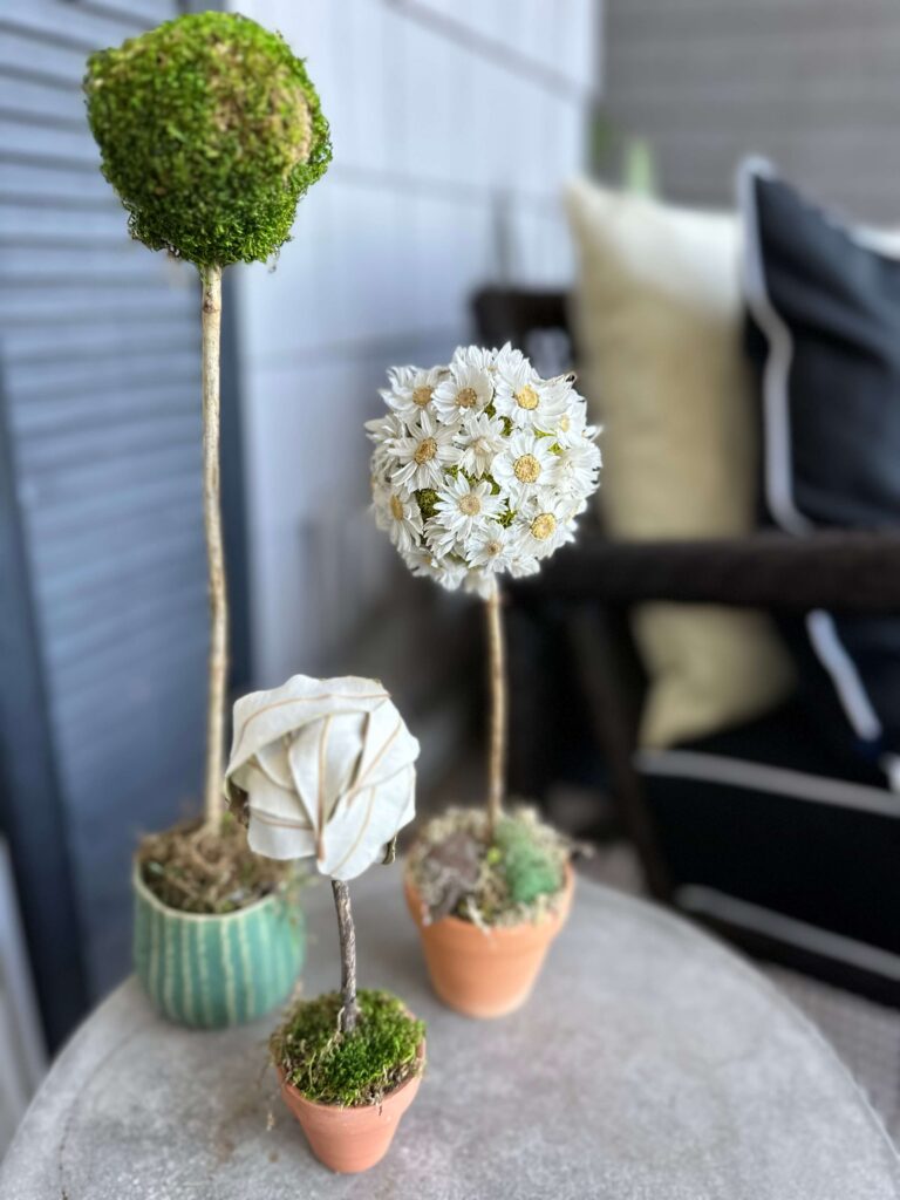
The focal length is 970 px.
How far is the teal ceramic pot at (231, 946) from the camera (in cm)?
68.6
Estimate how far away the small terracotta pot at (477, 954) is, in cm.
69.9
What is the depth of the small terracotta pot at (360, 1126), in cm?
56.9
